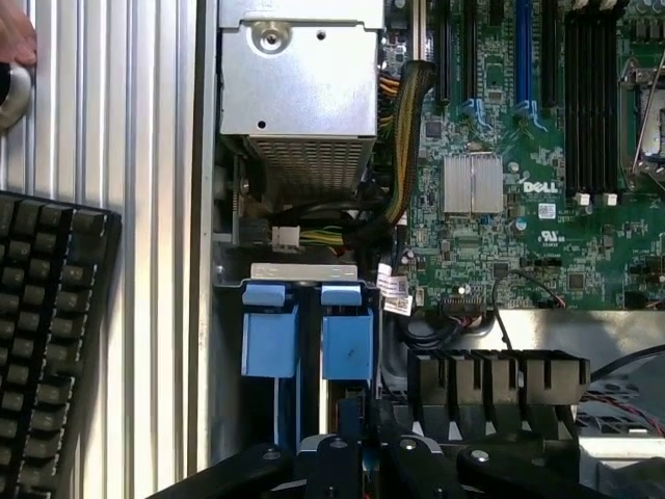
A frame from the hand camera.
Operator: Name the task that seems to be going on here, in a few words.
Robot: working inside an open computer
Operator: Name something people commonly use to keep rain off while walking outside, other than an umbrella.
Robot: a raincoat
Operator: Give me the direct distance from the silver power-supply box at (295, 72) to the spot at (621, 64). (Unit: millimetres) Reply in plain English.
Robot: Straight-line distance, the silver power-supply box at (295, 72) to the spot at (621, 64): 288 millimetres.
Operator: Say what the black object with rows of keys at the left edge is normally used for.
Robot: typing
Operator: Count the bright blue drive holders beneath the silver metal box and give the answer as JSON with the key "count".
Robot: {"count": 2}
